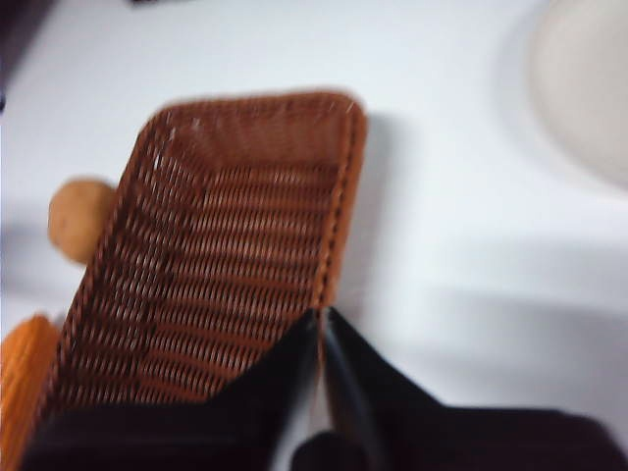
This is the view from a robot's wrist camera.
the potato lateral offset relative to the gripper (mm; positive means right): -187
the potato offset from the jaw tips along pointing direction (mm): 214
